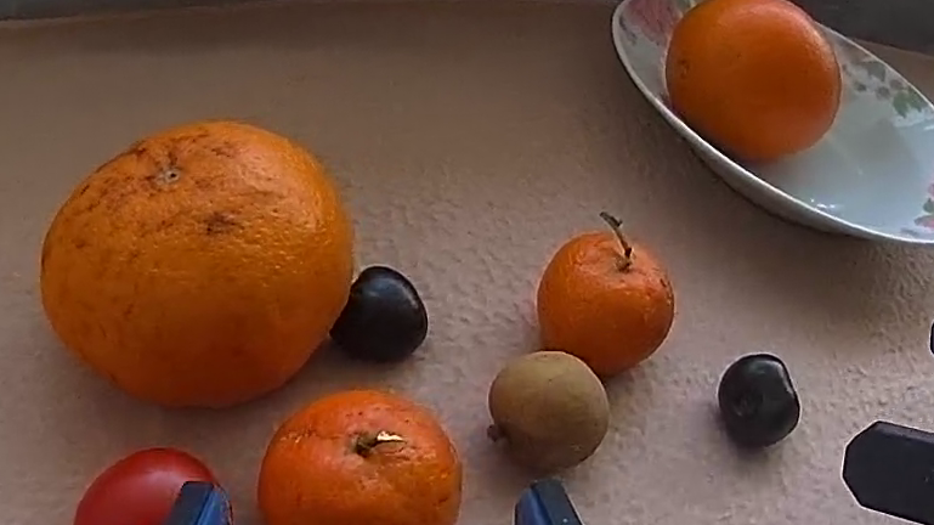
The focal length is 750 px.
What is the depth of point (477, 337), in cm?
20.0
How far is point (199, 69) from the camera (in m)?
0.268
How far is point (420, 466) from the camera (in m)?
0.139
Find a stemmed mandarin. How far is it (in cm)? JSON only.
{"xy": [604, 297], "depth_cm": 17.9}
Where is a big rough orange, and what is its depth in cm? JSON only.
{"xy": [194, 263], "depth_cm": 14.6}
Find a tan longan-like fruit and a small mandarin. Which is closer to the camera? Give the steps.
Tan longan-like fruit: at (549, 412), depth ≈ 16.2 cm
Small mandarin: at (361, 485), depth ≈ 13.5 cm
Depths: 13.5 < 16.2
Closer to the camera: small mandarin
